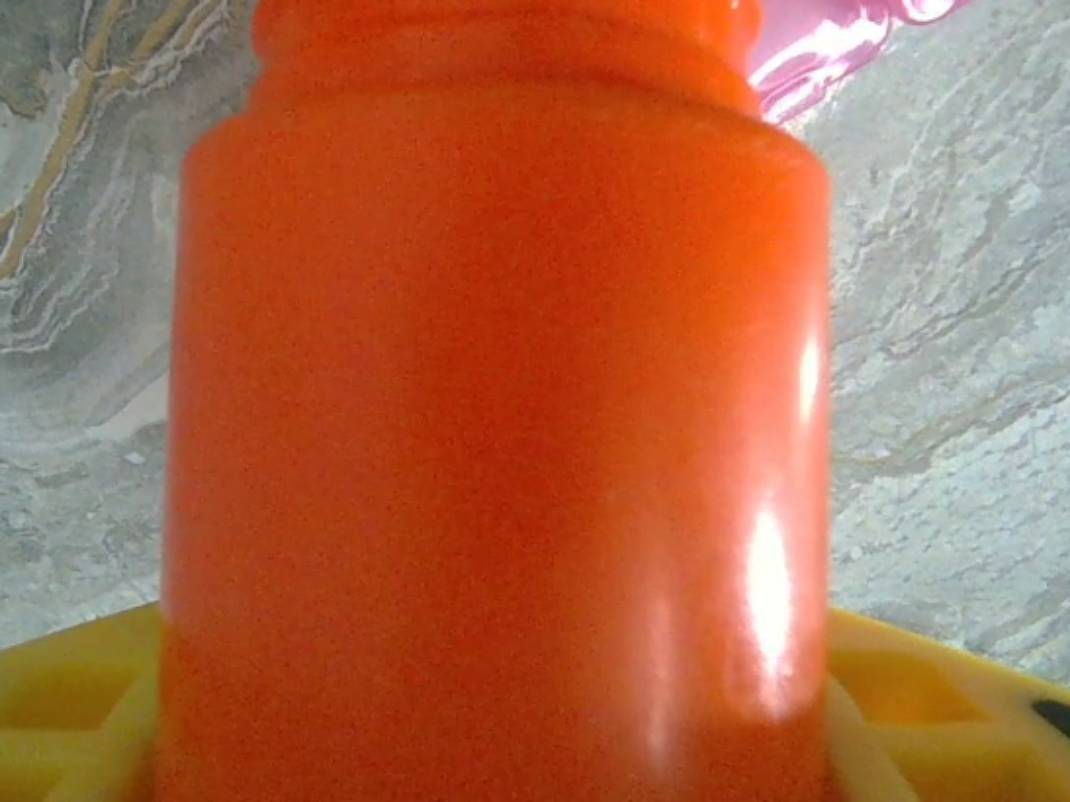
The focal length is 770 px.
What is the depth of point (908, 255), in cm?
12.4
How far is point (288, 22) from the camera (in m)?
0.063
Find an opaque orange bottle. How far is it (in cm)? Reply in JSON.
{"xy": [486, 372], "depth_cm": 5.1}
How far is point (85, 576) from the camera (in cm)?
13.7
